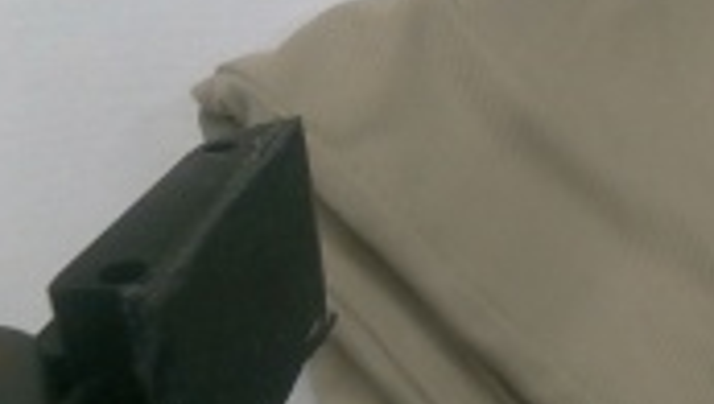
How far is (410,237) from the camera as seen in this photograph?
16.2cm

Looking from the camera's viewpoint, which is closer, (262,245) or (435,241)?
(262,245)

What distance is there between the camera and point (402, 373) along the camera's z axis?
15.9cm

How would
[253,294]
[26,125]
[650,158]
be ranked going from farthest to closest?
[26,125]
[650,158]
[253,294]

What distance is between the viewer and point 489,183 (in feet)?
0.55

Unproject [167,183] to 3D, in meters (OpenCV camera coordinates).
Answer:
(-0.019, -0.002, 0.100)

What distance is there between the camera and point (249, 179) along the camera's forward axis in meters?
0.10

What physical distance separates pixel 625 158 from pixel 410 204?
0.155 ft

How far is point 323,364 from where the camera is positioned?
167mm

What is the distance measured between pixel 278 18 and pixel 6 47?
0.06m

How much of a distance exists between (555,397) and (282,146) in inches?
2.97

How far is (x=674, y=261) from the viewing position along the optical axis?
0.17 m

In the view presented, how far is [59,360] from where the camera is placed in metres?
0.08

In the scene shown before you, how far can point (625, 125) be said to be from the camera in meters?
0.18

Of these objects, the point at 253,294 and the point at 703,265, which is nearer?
the point at 253,294

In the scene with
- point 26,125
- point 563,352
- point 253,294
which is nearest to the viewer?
point 253,294

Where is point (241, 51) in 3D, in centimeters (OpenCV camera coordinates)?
(-2.5, -3.4, 21.5)

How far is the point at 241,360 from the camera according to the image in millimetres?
94

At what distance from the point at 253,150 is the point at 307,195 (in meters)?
0.01

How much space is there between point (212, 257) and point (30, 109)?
0.13m

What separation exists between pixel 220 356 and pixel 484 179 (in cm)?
9.0

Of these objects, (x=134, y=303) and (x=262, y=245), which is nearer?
(x=134, y=303)

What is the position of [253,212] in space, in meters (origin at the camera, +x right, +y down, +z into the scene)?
(-0.010, 0.001, 0.099)
